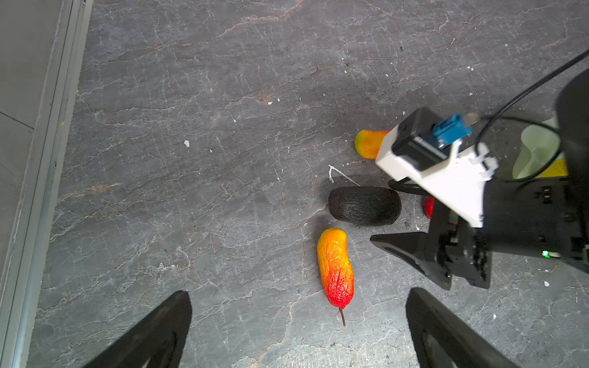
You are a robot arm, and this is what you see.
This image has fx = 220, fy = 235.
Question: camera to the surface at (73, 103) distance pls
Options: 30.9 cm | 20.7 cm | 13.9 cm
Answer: 30.9 cm

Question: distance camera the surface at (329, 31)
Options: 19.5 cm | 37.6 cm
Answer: 37.6 cm

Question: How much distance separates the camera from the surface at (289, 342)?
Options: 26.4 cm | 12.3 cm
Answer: 26.4 cm

